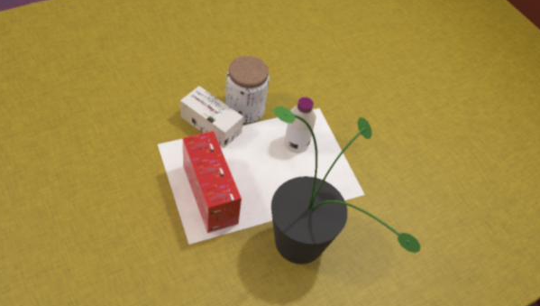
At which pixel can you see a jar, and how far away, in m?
[247,88], 1.139 m

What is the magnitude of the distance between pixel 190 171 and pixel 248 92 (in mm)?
196

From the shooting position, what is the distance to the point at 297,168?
1.175 m

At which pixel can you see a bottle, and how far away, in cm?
[298, 130], 113.6 cm

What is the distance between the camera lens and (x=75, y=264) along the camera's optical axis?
101.3 cm

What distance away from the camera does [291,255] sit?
3.356ft

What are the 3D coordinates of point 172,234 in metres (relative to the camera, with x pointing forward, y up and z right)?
(1.064, -0.146, -0.176)

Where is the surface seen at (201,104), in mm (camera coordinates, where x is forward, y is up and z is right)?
(1178, 98, -138)

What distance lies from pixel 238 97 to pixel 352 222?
332 mm

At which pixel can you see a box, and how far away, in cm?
[211,181], 102.6 cm

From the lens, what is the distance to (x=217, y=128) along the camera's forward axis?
1.151 metres

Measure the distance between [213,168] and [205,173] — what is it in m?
0.017

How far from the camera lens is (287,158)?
3.893 ft

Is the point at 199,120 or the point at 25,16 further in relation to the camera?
the point at 25,16

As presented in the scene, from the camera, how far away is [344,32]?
1429 millimetres

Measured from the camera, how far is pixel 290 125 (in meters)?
1.141

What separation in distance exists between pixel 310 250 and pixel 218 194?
18.4 centimetres

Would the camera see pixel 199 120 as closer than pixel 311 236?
No

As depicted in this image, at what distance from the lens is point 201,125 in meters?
1.185
